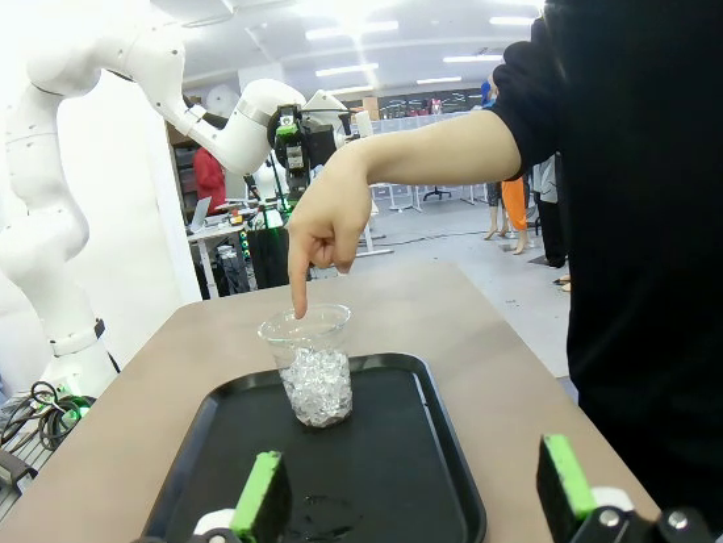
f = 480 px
pixel 232,51 camera range (m) = 5.01
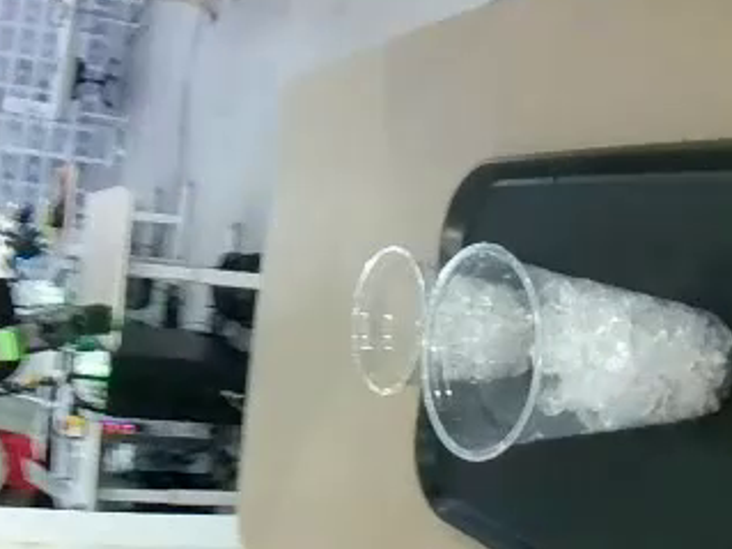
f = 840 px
pixel 345,462 camera range (m) = 0.96
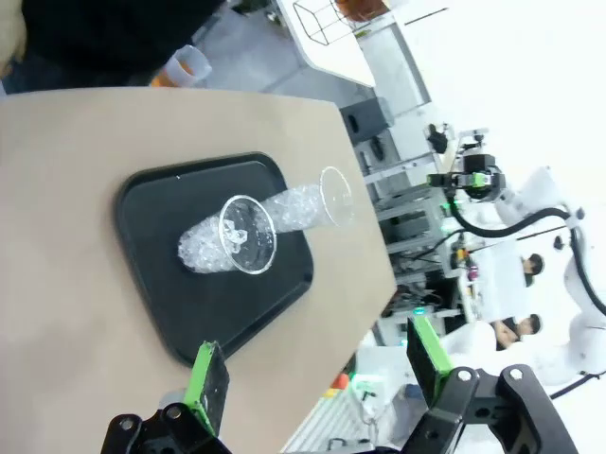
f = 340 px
pixel 473,219 camera range (m) = 2.33
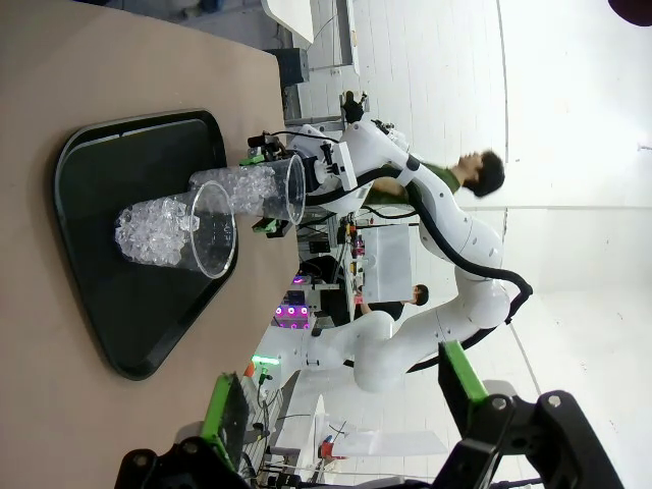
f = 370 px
pixel 434,35 camera range (m) = 3.16
